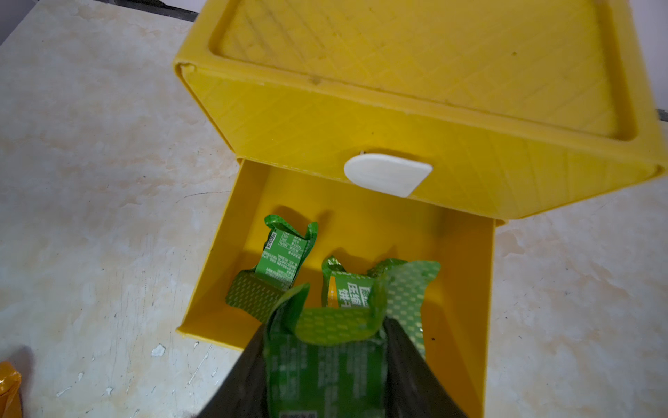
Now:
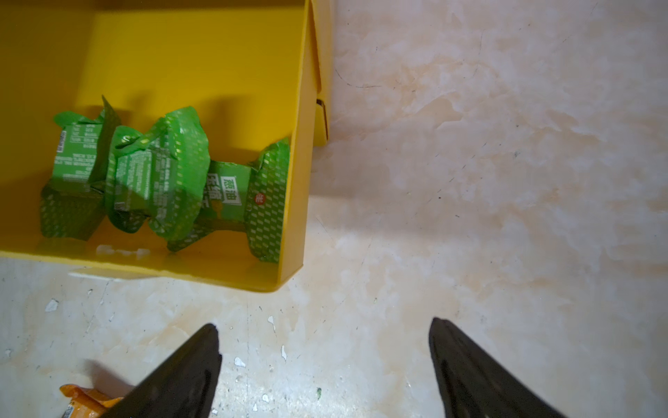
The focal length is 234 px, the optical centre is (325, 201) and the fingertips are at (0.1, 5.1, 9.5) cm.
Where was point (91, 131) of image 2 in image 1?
[297, 243]
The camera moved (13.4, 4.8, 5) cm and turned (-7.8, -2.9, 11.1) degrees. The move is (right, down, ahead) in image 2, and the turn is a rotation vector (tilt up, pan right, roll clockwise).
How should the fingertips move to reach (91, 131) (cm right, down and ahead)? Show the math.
In image 1: (297, 243)
Lens distortion: small
Without the rotation = (297, 243) rotated by (7.8, 2.9, -11.1) degrees = (315, 214)
Disparity in x = 315 - 91 = 224 px
Pixels from centre = 315 - 325 = -10 px
Depth = (focal length · move right - pixels from centre · move ahead) / disparity = (234 · 13.4 - (-10) · 5) / 224 = (3135.6 - (-50)) / 224 = 3185.6 / 224 = 14.2 cm
Right of the camera ≈ -14.3 cm
Down from the camera ≈ -3.9 cm
From the fingertips = (right, down, depth) - fingertips = (-14.3, -3.9, 14.2) - (0.1, 5.1, 9.5) = (-14.4, -9.0, 4.7) cm
If I closed now, would that point be between the fingertips? no
